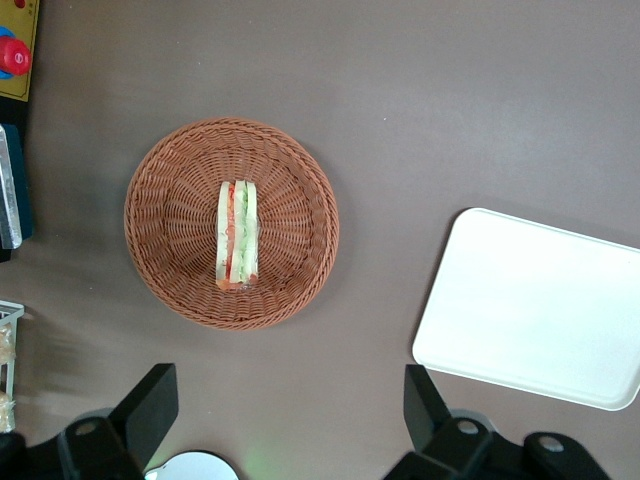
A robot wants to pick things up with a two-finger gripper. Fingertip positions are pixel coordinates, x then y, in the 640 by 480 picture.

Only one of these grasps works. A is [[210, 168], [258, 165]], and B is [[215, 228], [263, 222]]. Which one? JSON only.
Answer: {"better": "B", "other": "misses"}

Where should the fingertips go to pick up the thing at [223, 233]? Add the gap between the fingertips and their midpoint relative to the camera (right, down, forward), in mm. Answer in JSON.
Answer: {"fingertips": [[213, 235], [266, 232]], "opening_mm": 71, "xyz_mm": [-109, -15, 510]}

